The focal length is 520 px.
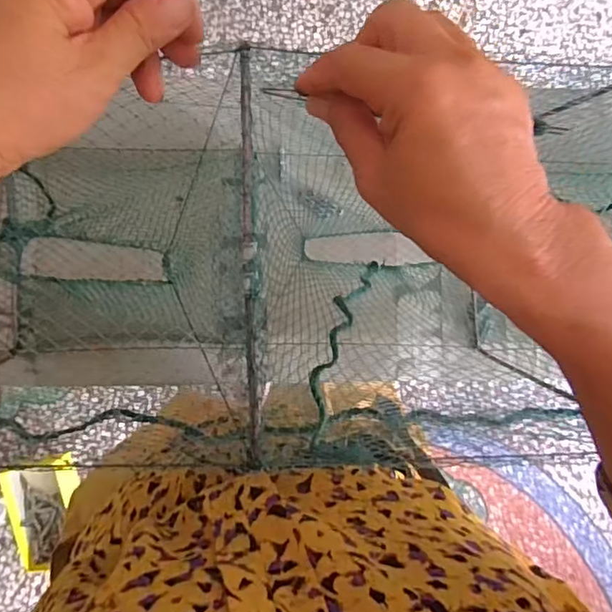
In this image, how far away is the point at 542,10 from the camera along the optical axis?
1147mm

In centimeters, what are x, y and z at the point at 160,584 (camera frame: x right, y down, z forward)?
(-6.4, 11.7, 25.1)

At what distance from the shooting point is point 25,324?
49.6 centimetres

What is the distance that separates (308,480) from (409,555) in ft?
0.271

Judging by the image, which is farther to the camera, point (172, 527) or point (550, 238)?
point (172, 527)

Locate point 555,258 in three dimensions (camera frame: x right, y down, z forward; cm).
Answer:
(9.2, -1.9, 19.6)

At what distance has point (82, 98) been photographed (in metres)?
0.175

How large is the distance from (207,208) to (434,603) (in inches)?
14.89

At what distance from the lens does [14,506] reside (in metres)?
1.172

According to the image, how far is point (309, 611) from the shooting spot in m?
0.238

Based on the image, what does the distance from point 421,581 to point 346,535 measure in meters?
0.043

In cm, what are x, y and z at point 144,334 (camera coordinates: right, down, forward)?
(-15.9, 2.2, 51.8)

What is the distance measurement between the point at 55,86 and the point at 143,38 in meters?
0.044

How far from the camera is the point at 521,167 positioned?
195mm

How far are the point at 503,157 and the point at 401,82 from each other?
0.156 ft

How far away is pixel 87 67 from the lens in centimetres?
17.3

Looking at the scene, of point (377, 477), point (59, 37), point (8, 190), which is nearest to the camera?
point (59, 37)

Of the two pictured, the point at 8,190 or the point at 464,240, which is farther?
the point at 8,190

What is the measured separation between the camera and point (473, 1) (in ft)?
3.732

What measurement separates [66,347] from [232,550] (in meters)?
0.311

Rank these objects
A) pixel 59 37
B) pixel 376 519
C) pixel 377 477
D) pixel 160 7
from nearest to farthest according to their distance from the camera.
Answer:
1. pixel 59 37
2. pixel 160 7
3. pixel 376 519
4. pixel 377 477

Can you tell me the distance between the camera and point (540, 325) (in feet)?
0.674
